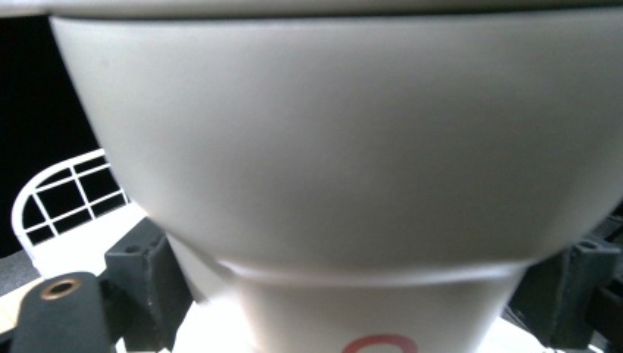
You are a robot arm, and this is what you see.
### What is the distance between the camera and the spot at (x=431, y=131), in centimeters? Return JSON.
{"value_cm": 3.5}

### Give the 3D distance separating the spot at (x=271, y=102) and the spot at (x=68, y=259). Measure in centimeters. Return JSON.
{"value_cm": 24.5}

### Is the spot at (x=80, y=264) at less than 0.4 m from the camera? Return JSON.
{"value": true}

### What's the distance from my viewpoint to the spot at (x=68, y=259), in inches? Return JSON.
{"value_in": 8.3}

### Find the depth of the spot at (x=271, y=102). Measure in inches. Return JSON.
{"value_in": 1.4}

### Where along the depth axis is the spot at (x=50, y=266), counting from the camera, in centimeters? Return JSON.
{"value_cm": 20.6}

